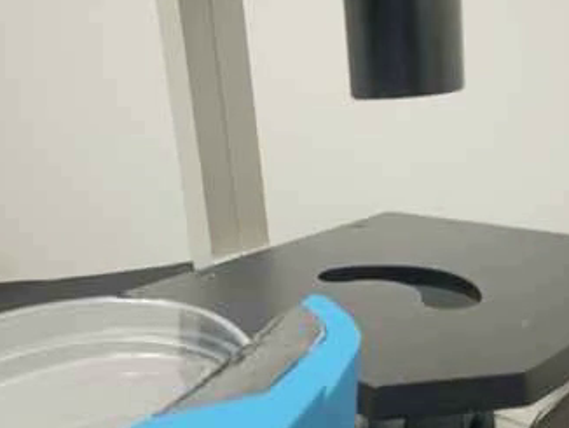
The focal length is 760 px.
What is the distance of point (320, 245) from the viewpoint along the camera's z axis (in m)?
0.43

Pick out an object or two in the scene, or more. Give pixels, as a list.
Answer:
- clear petri dish (30, 386)

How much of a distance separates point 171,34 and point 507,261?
0.21m

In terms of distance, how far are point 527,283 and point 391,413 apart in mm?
113

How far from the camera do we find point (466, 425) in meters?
0.32

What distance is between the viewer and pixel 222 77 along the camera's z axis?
1.397ft

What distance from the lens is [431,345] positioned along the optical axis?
0.856ft

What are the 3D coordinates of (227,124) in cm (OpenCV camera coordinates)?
(-3.2, -5.0, 43.0)

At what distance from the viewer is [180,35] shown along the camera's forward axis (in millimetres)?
413

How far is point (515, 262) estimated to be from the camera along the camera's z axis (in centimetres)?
34.9

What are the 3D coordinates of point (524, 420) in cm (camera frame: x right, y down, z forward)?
(10.5, 9.0, 32.6)

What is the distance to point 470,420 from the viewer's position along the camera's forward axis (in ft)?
1.04

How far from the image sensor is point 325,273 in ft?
1.23
